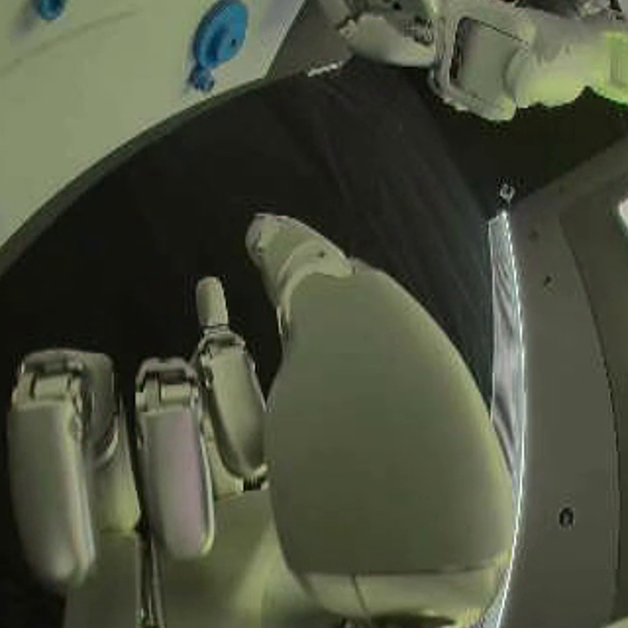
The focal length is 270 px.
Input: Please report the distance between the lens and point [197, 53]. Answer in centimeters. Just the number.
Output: 17.7
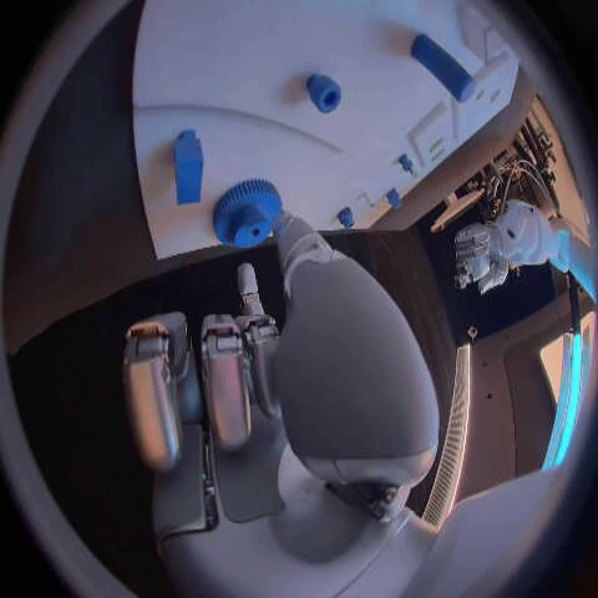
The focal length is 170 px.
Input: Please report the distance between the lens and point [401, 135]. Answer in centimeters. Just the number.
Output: 11.8
